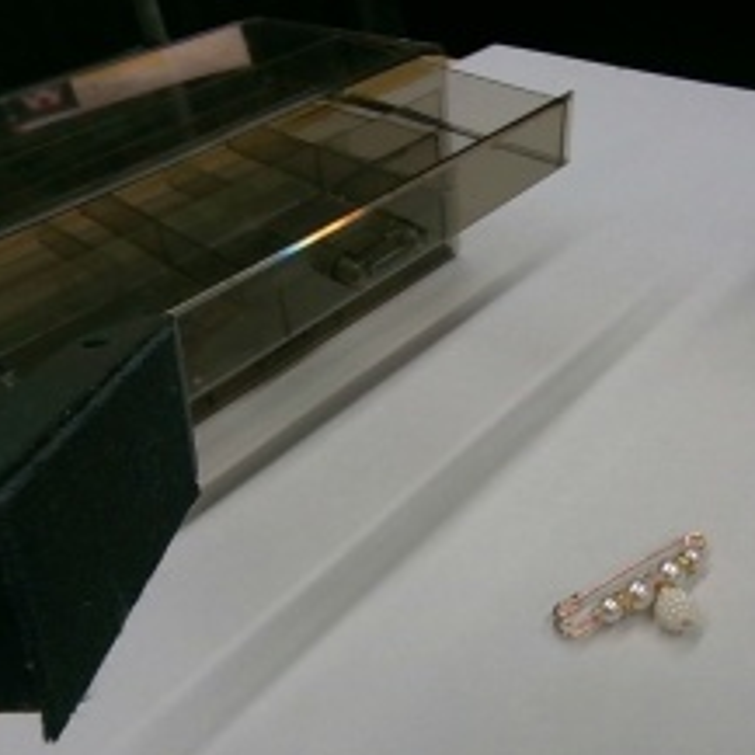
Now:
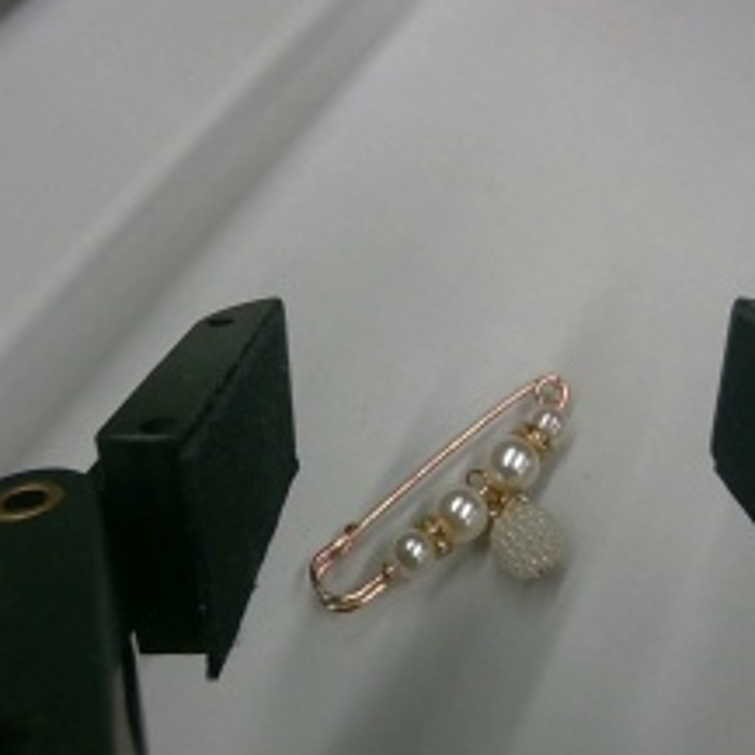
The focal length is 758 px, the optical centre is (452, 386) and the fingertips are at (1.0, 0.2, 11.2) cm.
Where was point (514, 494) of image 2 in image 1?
[670, 586]
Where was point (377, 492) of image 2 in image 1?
[592, 581]
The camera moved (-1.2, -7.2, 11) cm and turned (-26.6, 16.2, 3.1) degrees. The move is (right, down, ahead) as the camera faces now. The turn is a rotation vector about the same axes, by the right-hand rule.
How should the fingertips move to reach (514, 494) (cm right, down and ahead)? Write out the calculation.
In image 1: (670, 586)
Lens distortion: small
With the camera's turn undone = (670, 586) rotated by (26.6, -16.2, -3.1) degrees = (446, 219)
Shift in y = 219 - 494 = -275 px
Pixels from centre = 219 - 386 = -167 px
Depth = (focal length * move down - pixels from centre * move ahead) / shift = (758 * (-7.2) - (-167) * 11) / (-275) = (-5457.6 - (-1837)) / (-275) = -3620.6 / (-275) = 13.2 cm
Right of the camera = (x - centre x) * depth / focal length = (514 - 452) * 13.2 / 758 = 1.1 cm
Down from the camera = (y - centre y) * depth / focal length = (494 - 386) * 13.2 / 758 = 1.9 cm
From the fingertips = (right, down, depth) - fingertips = (1.1, 1.9, 13.2) - (1.0, 0.2, 11.2) = (0.1, 1.7, 2.0) cm
Would the fingertips close on that exact spot? no
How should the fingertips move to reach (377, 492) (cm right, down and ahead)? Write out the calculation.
In image 1: (592, 581)
Lens distortion: small
With the camera's turn undone = (592, 581) rotated by (26.6, -16.2, -3.1) degrees = (372, 218)
Shift in y = 218 - 492 = -274 px
Pixels from centre = 218 - 386 = -168 px
Depth = (focal length * move down - pixels from centre * move ahead) / shift = (758 * (-7.2) - (-168) * 11) / (-274) = (-5457.6 - (-1848)) / (-274) = -3609.6 / (-274) = 13.2 cm
Right of the camera = (x - centre x) * depth / focal length = (377 - 452) * 13.2 / 758 = -1.3 cm
Down from the camera = (y - centre y) * depth / focal length = (492 - 386) * 13.2 / 758 = 1.8 cm
From the fingertips = (right, down, depth) - fingertips = (-1.3, 1.8, 13.2) - (1.0, 0.2, 11.2) = (-2.3, 1.6, 2.0) cm
Would the fingertips close on that exact spot? no
